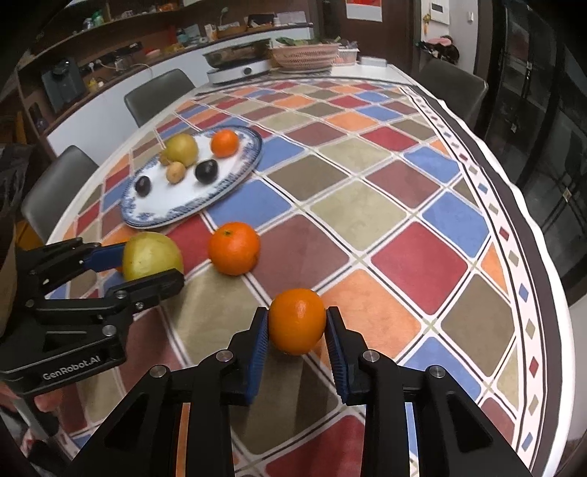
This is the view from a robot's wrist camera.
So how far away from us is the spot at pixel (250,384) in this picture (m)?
About 0.064m
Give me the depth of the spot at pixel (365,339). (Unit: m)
About 0.138m
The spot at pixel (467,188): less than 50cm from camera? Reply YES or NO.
YES
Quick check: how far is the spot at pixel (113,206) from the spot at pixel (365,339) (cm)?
About 38.9cm
